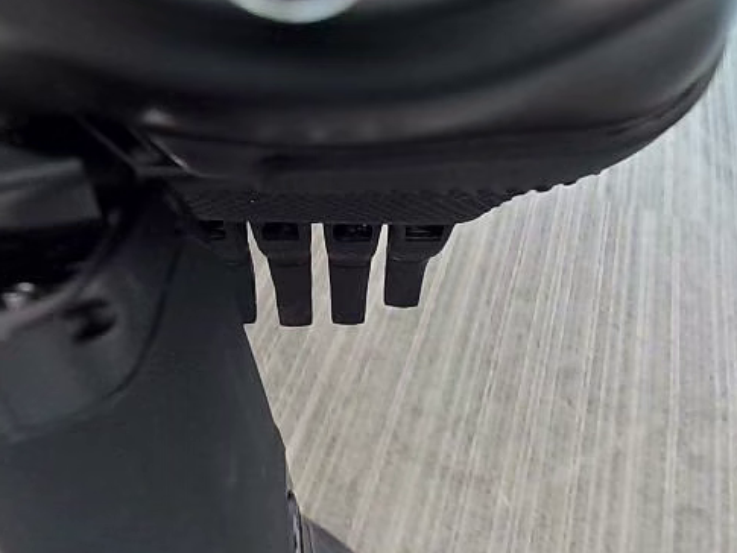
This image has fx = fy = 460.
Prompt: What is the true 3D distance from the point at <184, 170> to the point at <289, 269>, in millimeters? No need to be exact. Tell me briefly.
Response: My estimate is 86mm.

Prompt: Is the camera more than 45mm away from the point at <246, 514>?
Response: yes

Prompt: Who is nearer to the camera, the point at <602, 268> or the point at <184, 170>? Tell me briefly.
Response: The point at <184, 170> is the nearer one.

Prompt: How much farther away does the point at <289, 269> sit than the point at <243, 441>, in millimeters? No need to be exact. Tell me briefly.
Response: By about 78mm.

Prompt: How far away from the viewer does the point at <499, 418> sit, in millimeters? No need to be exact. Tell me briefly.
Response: Estimated at 611mm.

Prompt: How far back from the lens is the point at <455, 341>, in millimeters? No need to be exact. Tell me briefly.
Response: The camera is 666mm from the point at <455, 341>.

